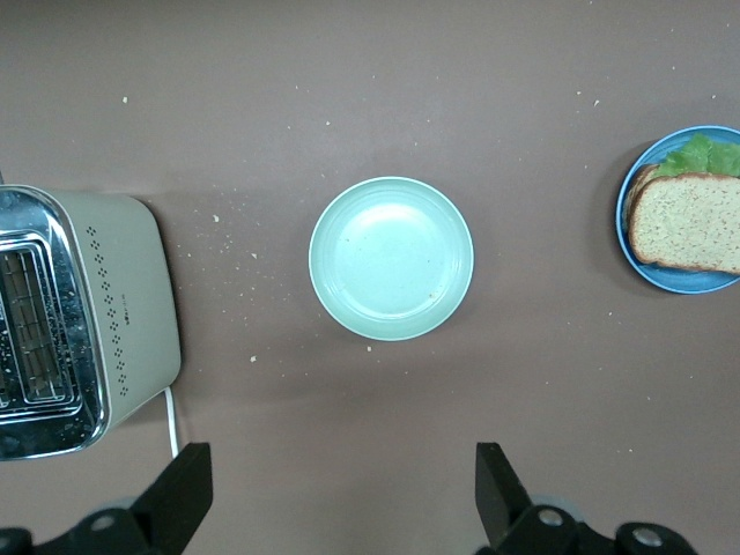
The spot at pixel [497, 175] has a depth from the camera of 0.545 m.
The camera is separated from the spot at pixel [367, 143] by 0.539 m.
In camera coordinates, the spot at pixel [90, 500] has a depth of 0.608 m.
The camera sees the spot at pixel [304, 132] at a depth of 0.538 m.
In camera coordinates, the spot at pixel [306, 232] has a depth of 0.555 m.
